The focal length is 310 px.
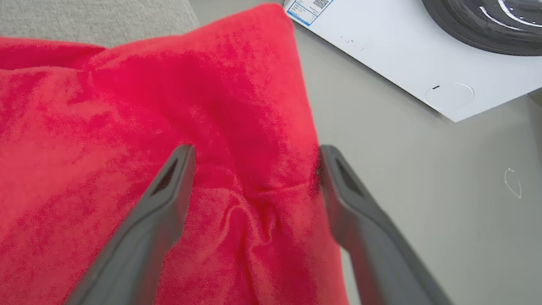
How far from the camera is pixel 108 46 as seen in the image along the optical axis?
146mm

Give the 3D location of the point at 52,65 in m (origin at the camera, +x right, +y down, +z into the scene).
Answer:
(-0.093, -0.037, 0.122)

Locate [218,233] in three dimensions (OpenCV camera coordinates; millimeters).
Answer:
(-21, 32, 124)

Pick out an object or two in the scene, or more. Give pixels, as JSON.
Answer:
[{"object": "garment", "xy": [6, 184]}]

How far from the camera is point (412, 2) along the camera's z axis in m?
0.529

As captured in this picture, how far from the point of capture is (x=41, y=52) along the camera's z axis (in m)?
0.118

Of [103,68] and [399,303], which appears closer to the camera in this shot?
[399,303]

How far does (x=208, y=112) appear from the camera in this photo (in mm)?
118

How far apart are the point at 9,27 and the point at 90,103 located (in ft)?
0.173

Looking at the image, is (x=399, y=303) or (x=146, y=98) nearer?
(x=399, y=303)

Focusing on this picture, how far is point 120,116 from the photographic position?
124 millimetres

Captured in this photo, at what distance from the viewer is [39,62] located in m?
0.119

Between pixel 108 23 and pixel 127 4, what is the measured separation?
2.0 cm

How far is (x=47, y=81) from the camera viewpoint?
0.113 m

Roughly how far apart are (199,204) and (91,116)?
2.24 inches

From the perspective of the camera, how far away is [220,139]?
0.404ft

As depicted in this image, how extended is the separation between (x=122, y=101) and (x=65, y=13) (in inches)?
2.43
